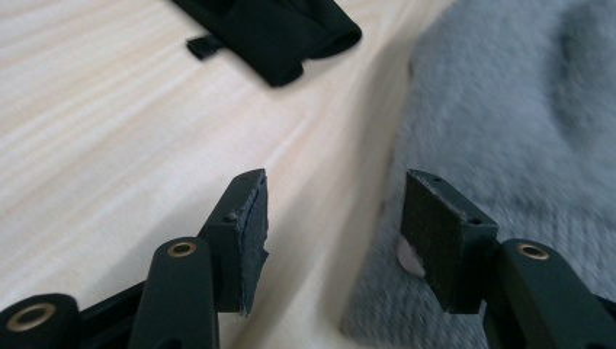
[request] What's the camera's distance to the surface at (426,291), in centimetres? Round it. Write numbers in words.
[reply] ten centimetres
[request] How far does the surface at (371,239) lie from the point of view of this shot, in centimetres? Round it. Write numbers in words.
[reply] fifteen centimetres
[request] Please compute the straight-line distance between the surface at (320,71) and the surface at (176,16). Answer in centimetres. Round it. Write numbers in words.
[reply] nine centimetres
[request] Between the surface at (361,57) and the surface at (41,327), what's closest to the camera?
[reply] the surface at (41,327)
[request] Estimate the distance that separates the surface at (361,57) and the surface at (371,239). Answer in centimetres. Round it. Write numbers in words.
[reply] thirteen centimetres
[request] The surface at (57,246) and the surface at (320,71): which one is nearer to the camera?
[reply] the surface at (57,246)
[request] In three-dimensional space, how far apart are the surface at (426,291) and the surface at (57,246), in centimetres? Round it. Write numbers in words.
[reply] thirteen centimetres
